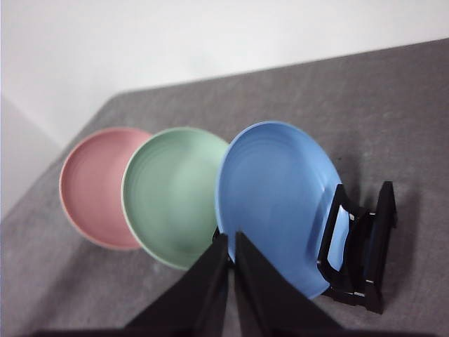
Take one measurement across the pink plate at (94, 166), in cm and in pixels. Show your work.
Physical span: about 18.4 cm
Edge pixels: (96, 243), (108, 128)
Span in pixels = sqrt((108 - 96)^2 + (243 - 128)^2) = 116 px
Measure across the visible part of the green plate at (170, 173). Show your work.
Physical span: about 18.4 cm
Edge pixels: (160, 261), (180, 128)
Span in pixels = sqrt((180 - 160)^2 + (261 - 128)^2) = 134 px
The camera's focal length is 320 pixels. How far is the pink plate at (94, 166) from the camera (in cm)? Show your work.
Depth = focal length * physical span / span in pixels = 320 * 18.4 / 116 = 50.8 cm
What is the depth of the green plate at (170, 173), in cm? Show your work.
Depth = focal length * physical span / span in pixels = 320 * 18.4 / 134 = 43.9 cm
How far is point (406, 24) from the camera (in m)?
0.580
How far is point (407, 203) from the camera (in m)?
0.398
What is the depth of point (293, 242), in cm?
34.3
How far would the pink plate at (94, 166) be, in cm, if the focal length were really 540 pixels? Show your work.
Depth = focal length * physical span / span in pixels = 540 * 18.4 / 116 = 85.7 cm
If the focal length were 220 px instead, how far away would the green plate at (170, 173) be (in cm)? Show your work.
Depth = focal length * physical span / span in pixels = 220 * 18.4 / 134 = 30.2 cm
